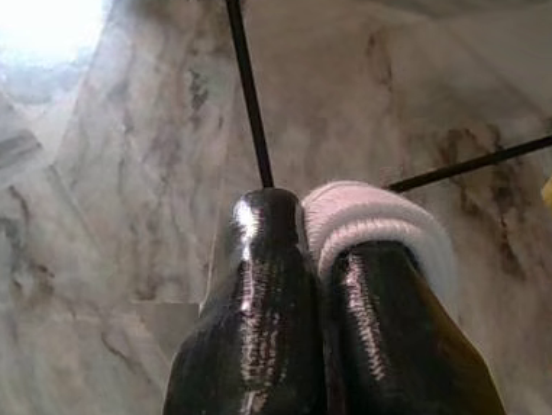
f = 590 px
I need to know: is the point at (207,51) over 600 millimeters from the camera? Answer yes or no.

yes

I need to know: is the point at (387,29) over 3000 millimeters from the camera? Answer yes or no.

no

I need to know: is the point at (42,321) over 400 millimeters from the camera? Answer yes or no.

yes

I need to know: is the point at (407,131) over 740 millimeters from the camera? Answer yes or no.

yes

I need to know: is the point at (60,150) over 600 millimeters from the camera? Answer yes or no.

yes

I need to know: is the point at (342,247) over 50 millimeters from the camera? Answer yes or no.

yes

